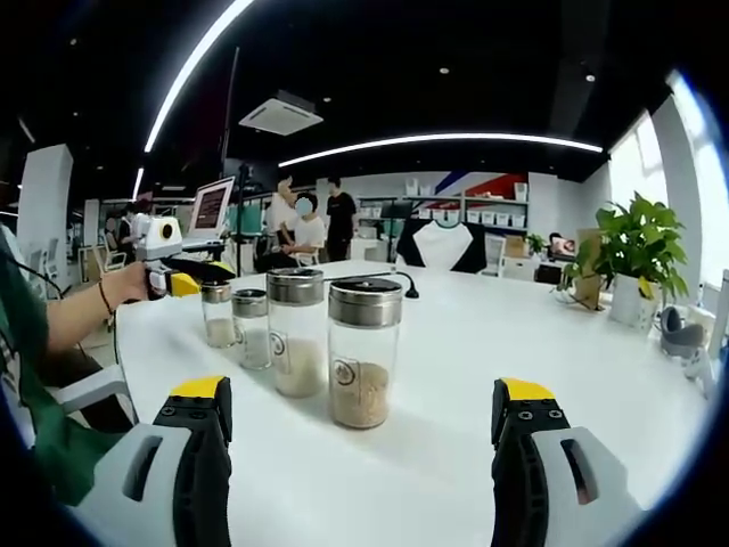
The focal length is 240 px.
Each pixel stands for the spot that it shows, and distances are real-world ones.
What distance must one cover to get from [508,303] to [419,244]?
0.72 m

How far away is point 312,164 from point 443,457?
228.00 inches

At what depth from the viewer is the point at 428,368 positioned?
272 millimetres

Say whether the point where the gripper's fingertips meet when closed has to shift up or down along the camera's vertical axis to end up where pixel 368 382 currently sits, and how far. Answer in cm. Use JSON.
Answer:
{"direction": "down", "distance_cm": 2.4}

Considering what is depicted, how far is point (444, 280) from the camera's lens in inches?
33.71

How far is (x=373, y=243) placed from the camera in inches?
161.62

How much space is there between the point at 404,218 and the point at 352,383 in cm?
393.9

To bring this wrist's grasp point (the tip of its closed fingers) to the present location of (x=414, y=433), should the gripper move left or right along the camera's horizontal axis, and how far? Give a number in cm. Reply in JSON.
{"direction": "right", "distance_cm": 3.2}

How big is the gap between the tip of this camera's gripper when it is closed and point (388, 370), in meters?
0.05

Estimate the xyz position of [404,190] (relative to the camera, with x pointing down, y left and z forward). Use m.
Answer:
(-1.840, -0.960, 5.092)

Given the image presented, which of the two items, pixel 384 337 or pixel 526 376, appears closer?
pixel 384 337

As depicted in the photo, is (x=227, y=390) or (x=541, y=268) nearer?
(x=227, y=390)

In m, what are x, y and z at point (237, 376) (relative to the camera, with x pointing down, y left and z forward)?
(0.116, 0.140, 0.227)

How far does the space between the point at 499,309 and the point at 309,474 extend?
0.54 metres

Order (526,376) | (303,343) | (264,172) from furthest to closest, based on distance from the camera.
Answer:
(264,172)
(526,376)
(303,343)

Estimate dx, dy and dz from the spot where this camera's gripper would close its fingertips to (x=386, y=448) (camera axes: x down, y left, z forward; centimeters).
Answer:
(8.1, -0.8, 2.3)

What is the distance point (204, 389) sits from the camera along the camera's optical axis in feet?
0.25

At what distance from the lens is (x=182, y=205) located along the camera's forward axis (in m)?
4.64

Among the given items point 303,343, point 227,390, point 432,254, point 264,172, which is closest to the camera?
point 227,390

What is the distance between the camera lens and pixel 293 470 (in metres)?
0.12

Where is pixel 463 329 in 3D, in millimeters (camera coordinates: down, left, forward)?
(100, -180, 393)

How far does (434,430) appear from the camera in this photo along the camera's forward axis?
0.551 feet

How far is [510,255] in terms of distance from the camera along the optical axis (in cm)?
242.8

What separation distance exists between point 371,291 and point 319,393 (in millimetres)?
136

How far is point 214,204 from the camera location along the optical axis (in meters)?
0.79

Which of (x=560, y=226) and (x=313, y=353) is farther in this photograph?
(x=560, y=226)

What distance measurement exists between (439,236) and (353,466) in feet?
3.91
